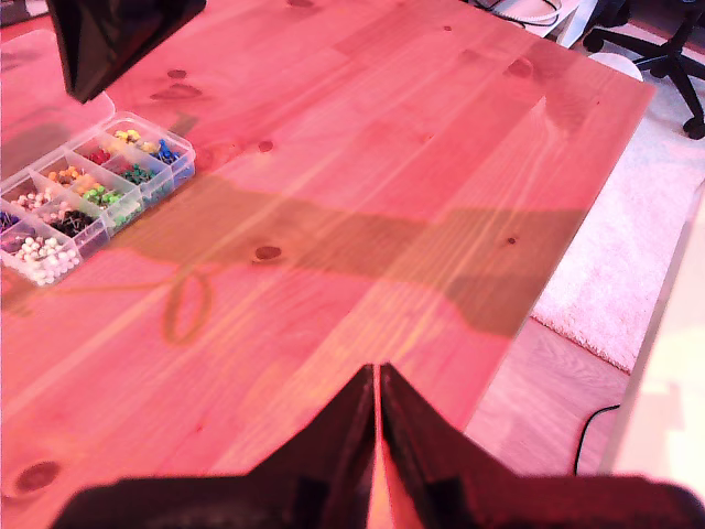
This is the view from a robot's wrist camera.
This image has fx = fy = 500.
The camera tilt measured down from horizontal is 50 degrees.
